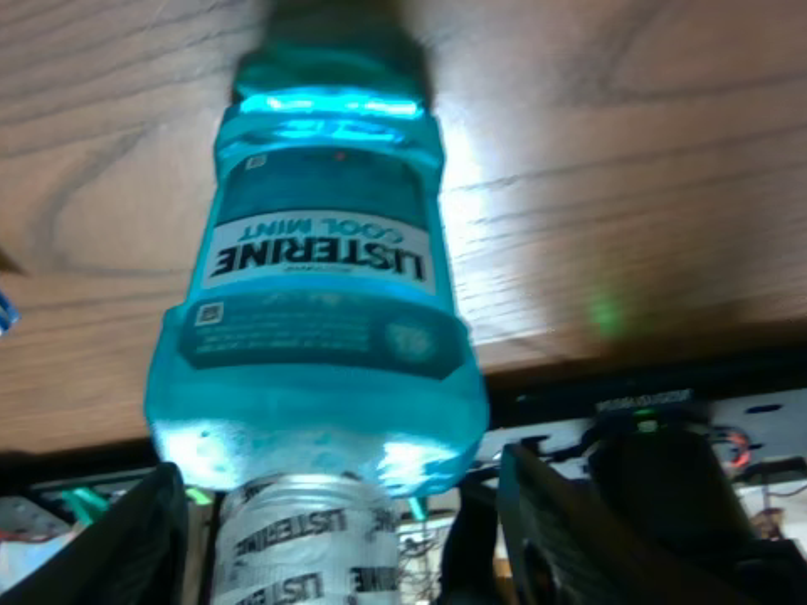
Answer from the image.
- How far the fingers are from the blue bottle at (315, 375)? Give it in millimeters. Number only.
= 22
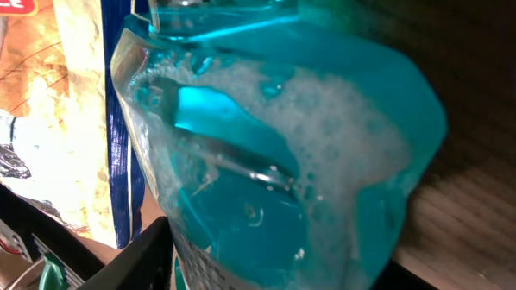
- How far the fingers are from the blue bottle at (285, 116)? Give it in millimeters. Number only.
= 54
